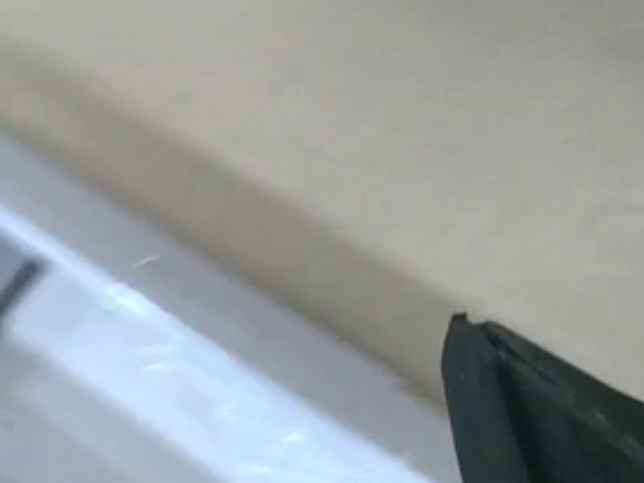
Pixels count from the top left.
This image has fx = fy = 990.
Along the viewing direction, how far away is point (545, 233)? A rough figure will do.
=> 12 in.
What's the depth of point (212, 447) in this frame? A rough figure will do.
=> 13 in.
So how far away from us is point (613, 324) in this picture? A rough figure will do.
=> 12 in.
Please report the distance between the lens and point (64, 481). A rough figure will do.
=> 13 in.
